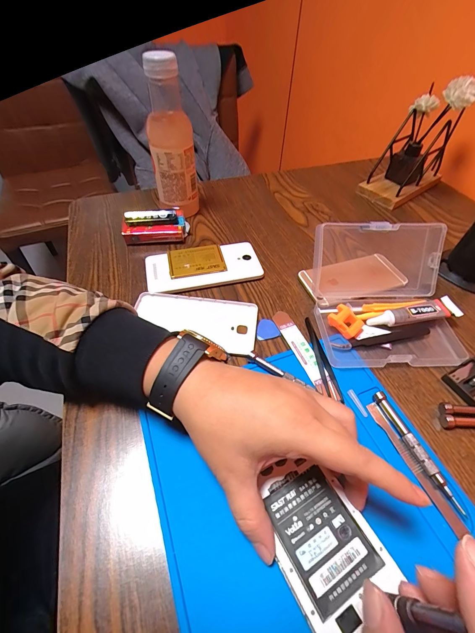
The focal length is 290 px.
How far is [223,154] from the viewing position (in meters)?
0.958

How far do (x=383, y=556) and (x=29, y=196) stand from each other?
145.4cm

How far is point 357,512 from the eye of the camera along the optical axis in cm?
22.0

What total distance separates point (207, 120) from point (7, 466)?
982 millimetres

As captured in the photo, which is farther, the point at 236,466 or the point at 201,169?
the point at 201,169

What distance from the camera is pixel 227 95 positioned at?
0.979 meters

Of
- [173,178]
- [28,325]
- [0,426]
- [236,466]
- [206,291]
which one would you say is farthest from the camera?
[0,426]

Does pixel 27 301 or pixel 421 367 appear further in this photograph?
pixel 421 367

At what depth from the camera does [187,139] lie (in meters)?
0.405

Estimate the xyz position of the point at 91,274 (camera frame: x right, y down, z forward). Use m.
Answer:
(-0.198, -0.057, 0.398)

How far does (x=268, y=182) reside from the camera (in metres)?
0.557

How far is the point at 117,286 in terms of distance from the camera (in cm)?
37.9

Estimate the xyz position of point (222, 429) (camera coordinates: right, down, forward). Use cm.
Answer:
(-1.0, 7.8, 20.2)

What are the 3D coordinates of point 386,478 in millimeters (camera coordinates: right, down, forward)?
(91, 99, 179)

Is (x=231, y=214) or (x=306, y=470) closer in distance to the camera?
(x=306, y=470)

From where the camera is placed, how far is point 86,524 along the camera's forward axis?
0.721ft

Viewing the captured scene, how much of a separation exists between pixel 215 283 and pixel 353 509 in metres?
0.274

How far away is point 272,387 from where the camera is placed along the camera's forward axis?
213 mm

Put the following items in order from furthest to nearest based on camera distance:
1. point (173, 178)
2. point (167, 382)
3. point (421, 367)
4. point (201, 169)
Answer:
point (201, 169) → point (173, 178) → point (421, 367) → point (167, 382)

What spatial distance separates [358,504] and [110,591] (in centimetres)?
18.2

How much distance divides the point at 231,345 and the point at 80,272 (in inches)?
9.47

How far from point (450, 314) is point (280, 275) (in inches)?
7.97

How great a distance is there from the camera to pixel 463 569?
0.366ft
